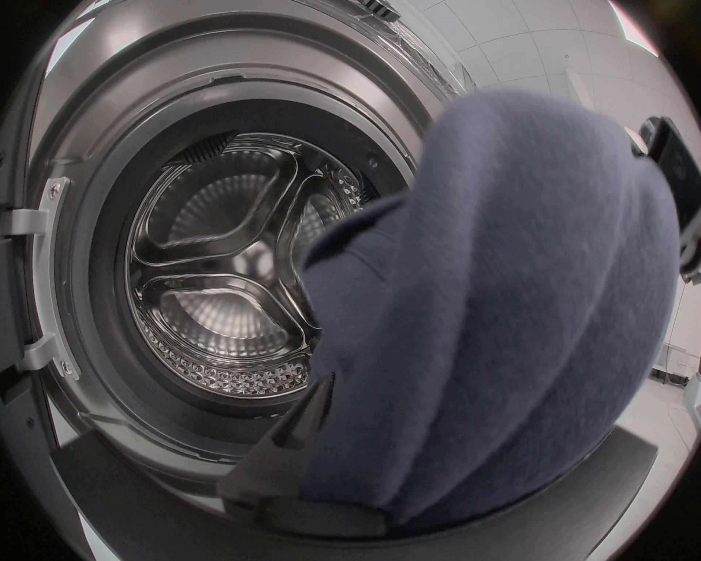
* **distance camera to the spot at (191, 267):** 30 cm.
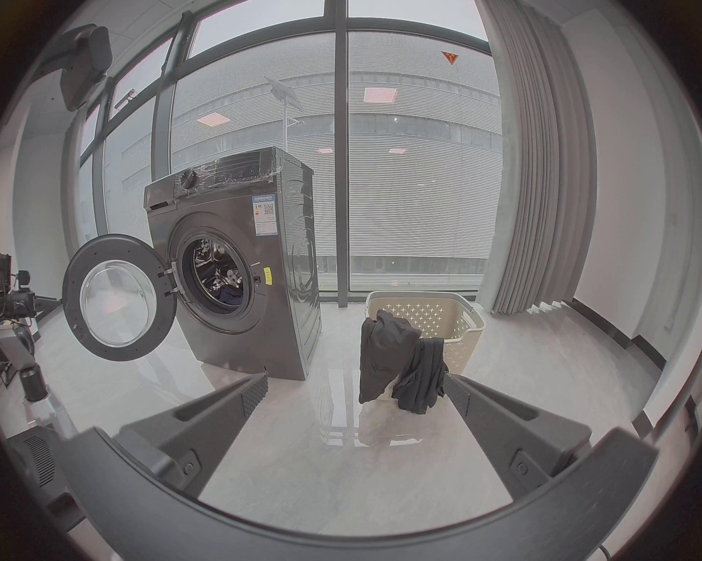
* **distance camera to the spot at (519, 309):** 112 cm.
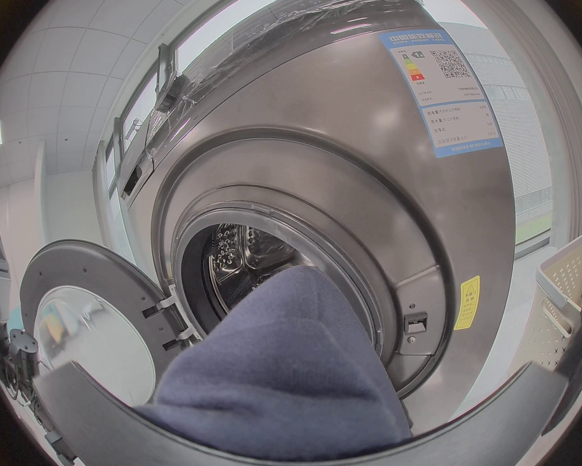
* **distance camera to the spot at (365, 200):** 11 cm.
